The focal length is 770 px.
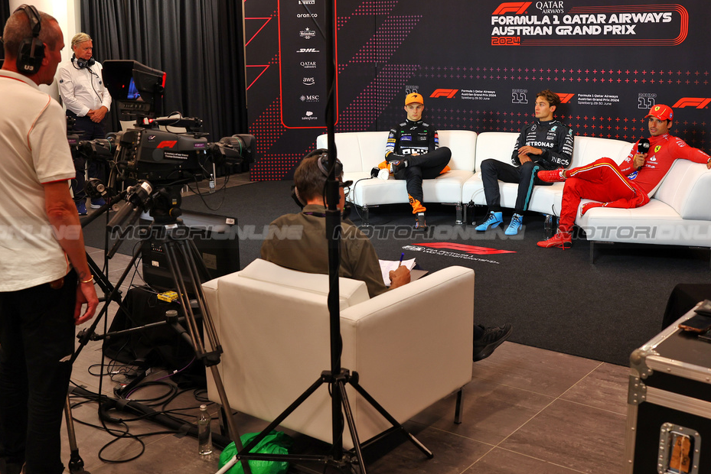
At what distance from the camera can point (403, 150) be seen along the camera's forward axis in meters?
6.85

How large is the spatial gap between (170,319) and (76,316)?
484 mm

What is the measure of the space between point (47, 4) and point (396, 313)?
5.76 meters

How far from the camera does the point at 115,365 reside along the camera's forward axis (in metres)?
3.66

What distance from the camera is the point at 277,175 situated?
8.63m

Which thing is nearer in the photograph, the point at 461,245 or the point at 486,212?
the point at 461,245

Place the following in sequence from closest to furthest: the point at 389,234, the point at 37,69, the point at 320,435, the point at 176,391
the point at 37,69, the point at 320,435, the point at 176,391, the point at 389,234

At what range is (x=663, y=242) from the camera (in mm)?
5412

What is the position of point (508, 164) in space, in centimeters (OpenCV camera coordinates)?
(131, -62, 665)

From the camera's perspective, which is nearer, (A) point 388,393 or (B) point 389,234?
(A) point 388,393

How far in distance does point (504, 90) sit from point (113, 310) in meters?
4.52

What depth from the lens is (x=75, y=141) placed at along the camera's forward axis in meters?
3.23

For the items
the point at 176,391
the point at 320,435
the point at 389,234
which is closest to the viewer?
the point at 320,435

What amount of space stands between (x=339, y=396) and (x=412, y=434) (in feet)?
2.26

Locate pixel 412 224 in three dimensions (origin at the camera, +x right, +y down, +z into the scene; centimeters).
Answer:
(49, -11, 673)

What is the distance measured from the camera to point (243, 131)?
361 inches

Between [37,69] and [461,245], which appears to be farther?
[461,245]

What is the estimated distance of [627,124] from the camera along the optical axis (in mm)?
7009

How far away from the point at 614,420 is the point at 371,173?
404 cm

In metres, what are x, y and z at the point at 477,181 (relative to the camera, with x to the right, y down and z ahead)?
(1.05, -0.48, 6.65)

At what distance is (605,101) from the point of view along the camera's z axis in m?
7.06

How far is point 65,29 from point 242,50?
2.20 m

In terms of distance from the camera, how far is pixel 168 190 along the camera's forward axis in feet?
8.76
